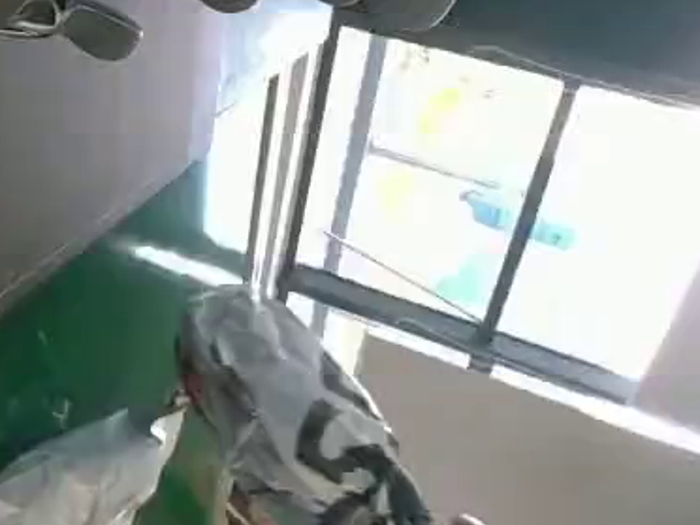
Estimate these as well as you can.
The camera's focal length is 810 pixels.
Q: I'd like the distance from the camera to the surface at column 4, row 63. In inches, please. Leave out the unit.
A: 13.2
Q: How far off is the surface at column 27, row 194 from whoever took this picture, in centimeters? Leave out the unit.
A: 38.8
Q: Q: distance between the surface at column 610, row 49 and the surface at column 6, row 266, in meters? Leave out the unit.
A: 0.347
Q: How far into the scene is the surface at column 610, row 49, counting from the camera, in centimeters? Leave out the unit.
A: 46.1
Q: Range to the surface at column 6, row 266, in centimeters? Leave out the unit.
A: 39.1
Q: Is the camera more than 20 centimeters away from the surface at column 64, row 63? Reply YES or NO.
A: YES
